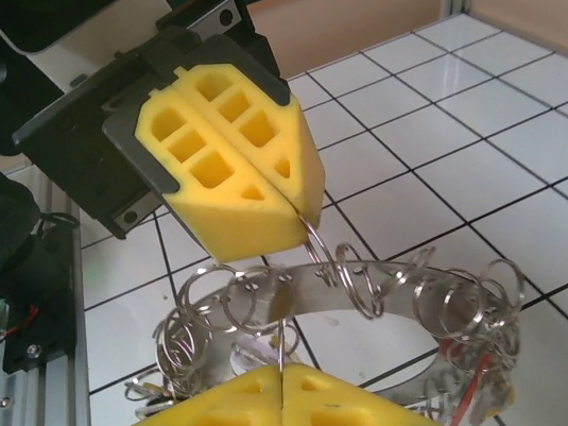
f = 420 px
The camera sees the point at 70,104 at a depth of fourteen centimetres.
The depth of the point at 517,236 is forty centimetres.
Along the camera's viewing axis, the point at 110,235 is fifty-two centimetres out.
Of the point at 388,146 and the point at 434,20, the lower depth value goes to the point at 388,146.
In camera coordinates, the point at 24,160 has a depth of sixty-eight centimetres.
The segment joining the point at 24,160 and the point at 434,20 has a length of seventy-seven centimetres.
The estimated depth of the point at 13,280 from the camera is forty-one centimetres.
